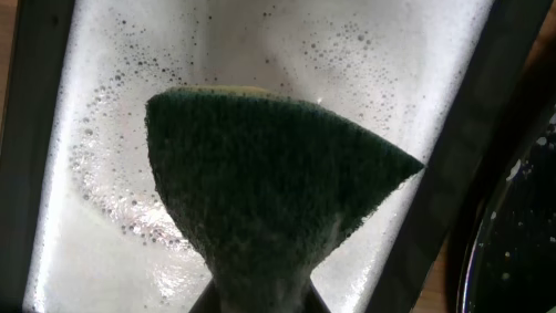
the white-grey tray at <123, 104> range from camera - 16.5 cm
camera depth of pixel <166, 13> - 15.8 cm
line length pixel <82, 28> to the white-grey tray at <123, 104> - 3.7 cm
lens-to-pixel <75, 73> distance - 16.0 cm
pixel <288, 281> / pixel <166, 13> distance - 13.2 cm
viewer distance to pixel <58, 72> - 15.5 cm
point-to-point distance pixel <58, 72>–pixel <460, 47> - 18.4 cm
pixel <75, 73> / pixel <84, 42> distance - 1.5 cm
